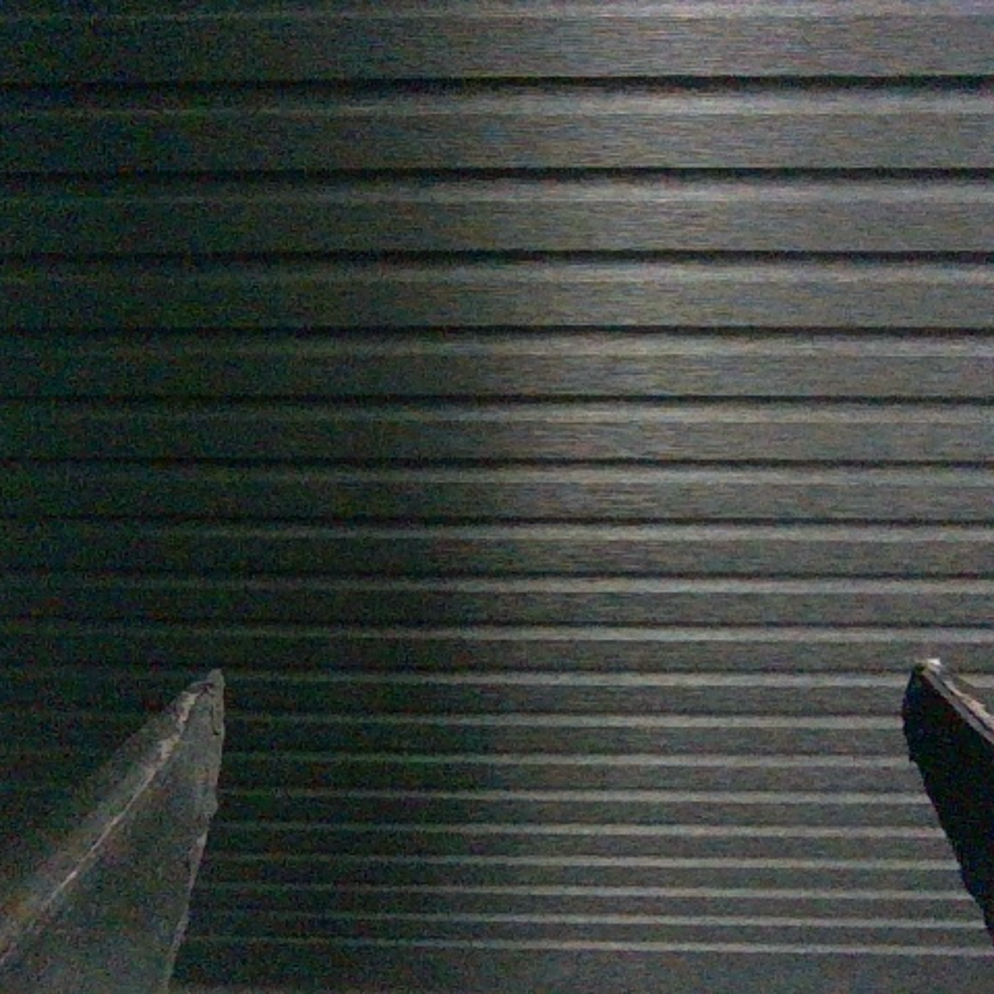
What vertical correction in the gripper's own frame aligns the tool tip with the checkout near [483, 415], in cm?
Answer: Down: 3.7 centimetres
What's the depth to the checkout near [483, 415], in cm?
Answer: Approximately 26.8 centimetres
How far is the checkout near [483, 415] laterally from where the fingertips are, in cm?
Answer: Left: 0.9 centimetres
